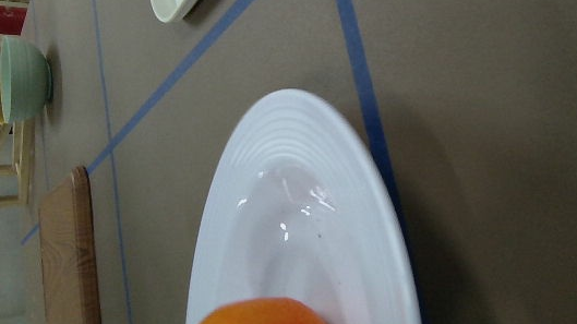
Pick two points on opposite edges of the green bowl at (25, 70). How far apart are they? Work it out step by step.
Real size: about 11.9 cm
Edges: (26, 40), (26, 119)
Apparent size = 119 - 40 = 79 px
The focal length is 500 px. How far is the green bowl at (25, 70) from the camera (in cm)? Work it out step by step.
Depth = focal length * real size / apparent size = 500 * 11.9 / 79 = 75.3 cm
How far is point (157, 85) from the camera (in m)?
0.418
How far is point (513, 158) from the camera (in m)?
0.164
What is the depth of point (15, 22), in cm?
114.6
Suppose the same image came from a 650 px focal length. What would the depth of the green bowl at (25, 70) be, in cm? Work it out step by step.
Depth = focal length * real size / apparent size = 650 * 11.9 / 79 = 97.9 cm
